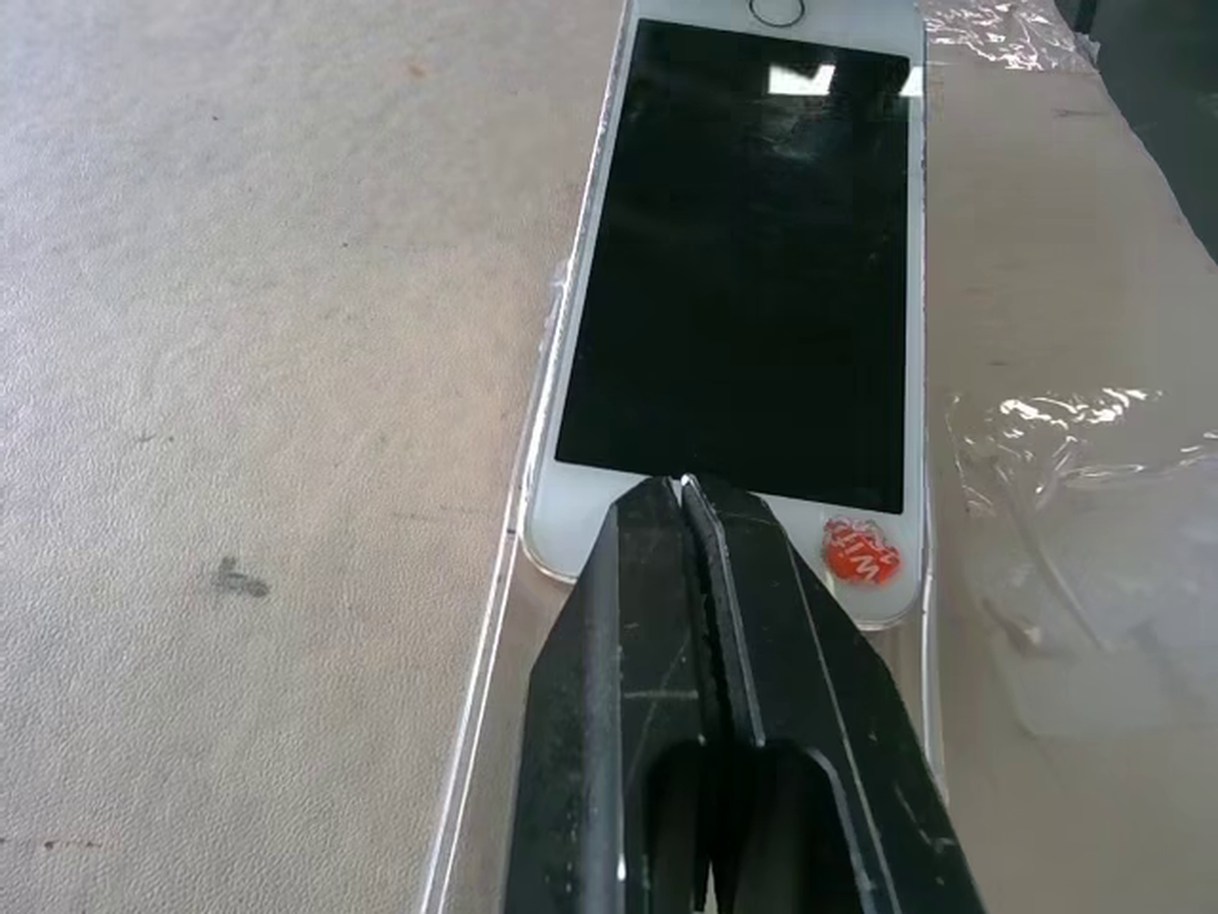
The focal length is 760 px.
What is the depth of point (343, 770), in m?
0.093
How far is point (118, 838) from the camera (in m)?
0.088
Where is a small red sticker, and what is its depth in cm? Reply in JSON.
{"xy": [861, 553], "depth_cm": 10.5}
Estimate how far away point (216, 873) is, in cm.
8.7
